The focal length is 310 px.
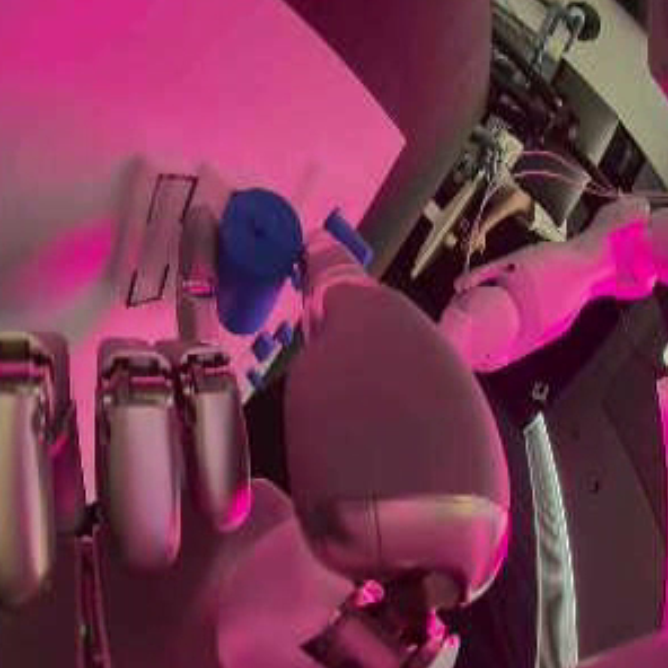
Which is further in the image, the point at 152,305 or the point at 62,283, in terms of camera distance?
the point at 152,305

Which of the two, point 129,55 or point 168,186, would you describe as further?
point 168,186

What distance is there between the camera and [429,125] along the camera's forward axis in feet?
1.101

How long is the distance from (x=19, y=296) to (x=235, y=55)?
114mm

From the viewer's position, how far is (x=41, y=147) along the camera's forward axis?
0.053 metres

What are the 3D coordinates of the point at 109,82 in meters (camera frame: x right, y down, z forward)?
(-0.063, -0.062, 0.060)

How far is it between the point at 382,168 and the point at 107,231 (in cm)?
26.0

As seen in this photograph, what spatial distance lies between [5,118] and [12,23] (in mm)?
22

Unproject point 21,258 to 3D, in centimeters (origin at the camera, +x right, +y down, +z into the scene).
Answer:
(-10.5, -2.0, 6.4)

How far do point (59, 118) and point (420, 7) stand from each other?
0.233 m

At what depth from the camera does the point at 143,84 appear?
0.070 m

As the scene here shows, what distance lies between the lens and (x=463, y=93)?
0.377 meters

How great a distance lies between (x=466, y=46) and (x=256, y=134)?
1.009 feet

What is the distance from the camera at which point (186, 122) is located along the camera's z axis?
0.093 meters

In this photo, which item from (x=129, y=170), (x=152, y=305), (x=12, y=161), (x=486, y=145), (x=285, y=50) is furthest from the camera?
(x=486, y=145)

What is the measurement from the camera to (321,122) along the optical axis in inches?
6.39

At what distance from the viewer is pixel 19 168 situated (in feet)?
0.162

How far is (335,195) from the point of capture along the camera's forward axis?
234 millimetres

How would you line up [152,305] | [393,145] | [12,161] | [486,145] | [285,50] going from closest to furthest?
[12,161] → [285,50] → [152,305] → [393,145] → [486,145]

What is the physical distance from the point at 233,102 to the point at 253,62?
16 millimetres

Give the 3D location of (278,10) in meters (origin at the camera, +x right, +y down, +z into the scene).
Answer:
(-0.015, -0.103, 0.093)

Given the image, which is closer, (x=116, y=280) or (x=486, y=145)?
(x=116, y=280)

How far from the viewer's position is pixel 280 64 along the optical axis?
0.112m
